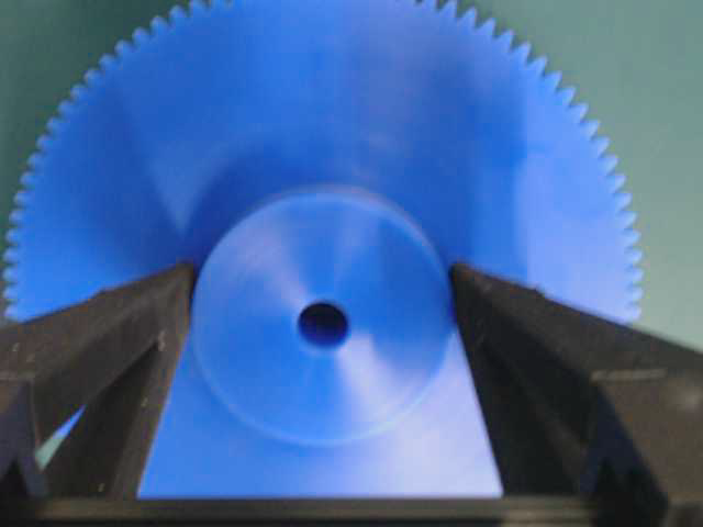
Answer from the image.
From where this photo was taken, how far away is the spot at pixel (x=270, y=35)? I need it in millimetres. roughly 157 mm
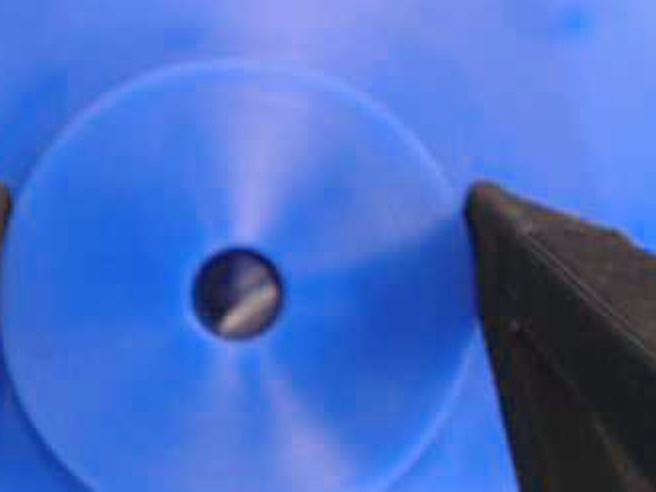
From where this photo was taken, how far away is the spot at pixel (x=539, y=291)? I need it in millimetres. roughly 128 mm
